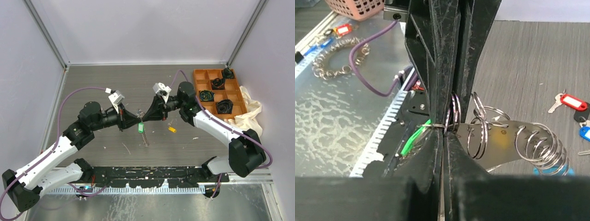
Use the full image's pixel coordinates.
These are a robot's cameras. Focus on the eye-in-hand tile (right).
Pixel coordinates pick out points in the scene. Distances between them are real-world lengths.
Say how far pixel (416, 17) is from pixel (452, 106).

Estimated: 6.7 cm.

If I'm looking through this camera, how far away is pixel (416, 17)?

Approximately 16.5 cm.

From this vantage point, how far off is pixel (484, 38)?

Approximately 14.0 cm.

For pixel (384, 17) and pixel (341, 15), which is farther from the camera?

Pixel (341, 15), by depth.

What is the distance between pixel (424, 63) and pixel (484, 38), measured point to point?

Best guess: 5.1 cm.

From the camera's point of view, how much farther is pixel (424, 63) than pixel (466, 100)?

By about 3.0 cm.

